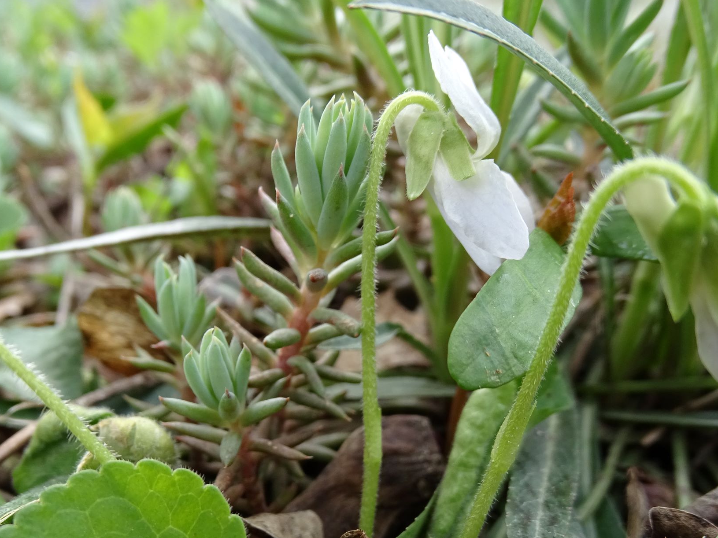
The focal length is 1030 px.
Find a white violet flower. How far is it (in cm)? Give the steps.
Position in the image: (483, 192)
Edge pixels: (431, 32), (498, 266)
Apparent span = sqrt((498 - 431)**2 + (266 - 32)**2) = 243 px
True span ~ 1.7 cm
Distance = focal length * true span / apparent span = 1030 * 1.7 / 243 = 7.2 cm
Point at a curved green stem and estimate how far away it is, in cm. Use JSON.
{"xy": [532, 382], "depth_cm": 6.9}
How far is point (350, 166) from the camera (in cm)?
8.0
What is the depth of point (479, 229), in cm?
7.2
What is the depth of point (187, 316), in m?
0.089
